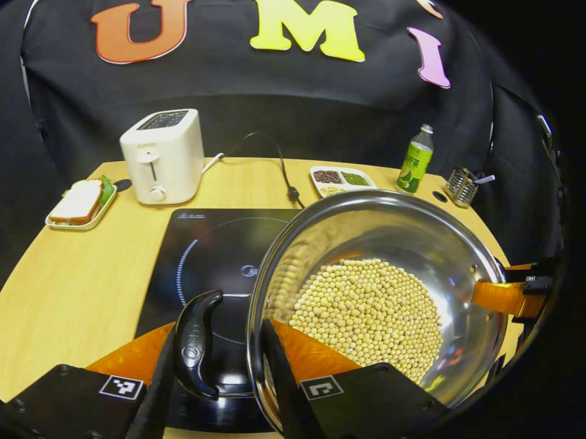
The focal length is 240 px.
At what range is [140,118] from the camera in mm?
504

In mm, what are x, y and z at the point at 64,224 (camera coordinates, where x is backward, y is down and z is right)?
(-276, 9, -413)

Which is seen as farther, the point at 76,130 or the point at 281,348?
the point at 76,130

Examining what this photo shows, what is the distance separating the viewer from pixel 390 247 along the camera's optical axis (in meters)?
0.26

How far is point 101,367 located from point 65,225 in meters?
0.40

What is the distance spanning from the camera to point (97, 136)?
0.48 m

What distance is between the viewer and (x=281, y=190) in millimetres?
516

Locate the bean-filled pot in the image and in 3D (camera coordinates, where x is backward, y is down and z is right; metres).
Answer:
(422, 252), at (-0.252, 0.041, 0.160)

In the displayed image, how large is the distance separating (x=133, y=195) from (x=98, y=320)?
0.32 meters

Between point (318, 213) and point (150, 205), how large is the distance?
14.20 inches

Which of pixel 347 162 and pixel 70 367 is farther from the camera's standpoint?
pixel 347 162

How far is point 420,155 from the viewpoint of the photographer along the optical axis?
1.628 ft

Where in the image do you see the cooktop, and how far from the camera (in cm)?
(217, 252), 28.6 cm

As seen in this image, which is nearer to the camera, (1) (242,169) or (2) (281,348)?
(2) (281,348)

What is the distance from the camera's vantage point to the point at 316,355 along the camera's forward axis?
0.10m

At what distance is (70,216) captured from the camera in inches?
10.88

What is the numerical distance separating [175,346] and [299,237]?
12.7 cm

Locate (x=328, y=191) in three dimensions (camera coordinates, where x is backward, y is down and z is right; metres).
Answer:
(-0.515, -0.070, 0.081)

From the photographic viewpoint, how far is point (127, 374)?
59mm
